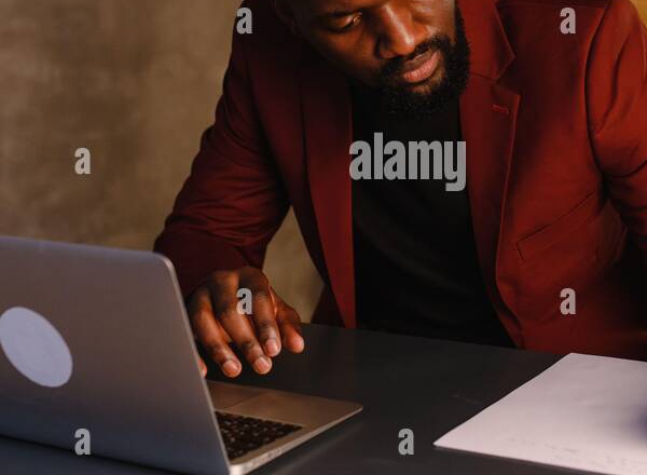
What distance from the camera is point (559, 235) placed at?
1637mm

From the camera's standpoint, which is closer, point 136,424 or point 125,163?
point 136,424

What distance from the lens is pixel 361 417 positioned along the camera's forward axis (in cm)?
118

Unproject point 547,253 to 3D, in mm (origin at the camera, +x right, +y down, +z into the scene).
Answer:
(307, 22, 1638)

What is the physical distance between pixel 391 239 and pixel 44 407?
2.62 feet

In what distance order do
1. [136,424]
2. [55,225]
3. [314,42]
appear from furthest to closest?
[55,225] > [314,42] > [136,424]

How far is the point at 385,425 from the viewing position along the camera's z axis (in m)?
1.15

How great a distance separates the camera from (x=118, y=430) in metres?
1.05

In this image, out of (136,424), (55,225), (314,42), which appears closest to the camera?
(136,424)

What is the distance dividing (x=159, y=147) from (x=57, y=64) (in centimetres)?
52

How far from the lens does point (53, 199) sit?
11.0ft

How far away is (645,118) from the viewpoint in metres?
1.57

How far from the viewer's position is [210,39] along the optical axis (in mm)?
3945

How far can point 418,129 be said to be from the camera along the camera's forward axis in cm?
173

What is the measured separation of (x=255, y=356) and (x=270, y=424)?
144mm

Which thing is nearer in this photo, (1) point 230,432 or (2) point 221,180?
(1) point 230,432

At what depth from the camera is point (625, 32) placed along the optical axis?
1605 mm

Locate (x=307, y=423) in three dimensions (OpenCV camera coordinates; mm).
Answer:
(-14, 174, 1136)

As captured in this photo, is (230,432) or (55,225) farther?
(55,225)

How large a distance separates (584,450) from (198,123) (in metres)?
2.98

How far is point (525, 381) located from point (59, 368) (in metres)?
0.49

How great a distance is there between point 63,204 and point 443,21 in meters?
2.03

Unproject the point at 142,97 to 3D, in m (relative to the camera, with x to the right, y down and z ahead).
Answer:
(-0.54, -0.42, 3.65)
